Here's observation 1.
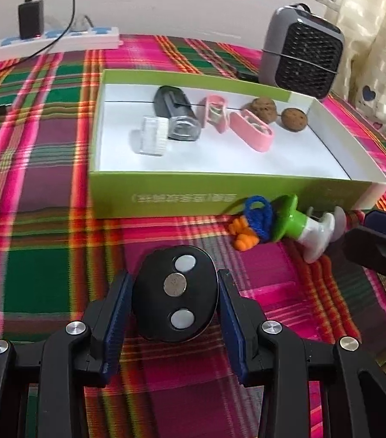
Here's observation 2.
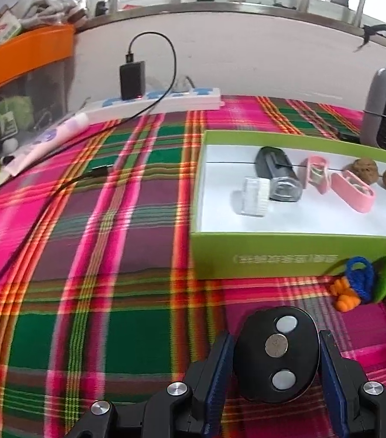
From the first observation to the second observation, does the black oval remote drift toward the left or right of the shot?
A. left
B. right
B. right
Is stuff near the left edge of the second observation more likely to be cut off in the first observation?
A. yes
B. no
A. yes
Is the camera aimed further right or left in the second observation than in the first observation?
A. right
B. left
B. left
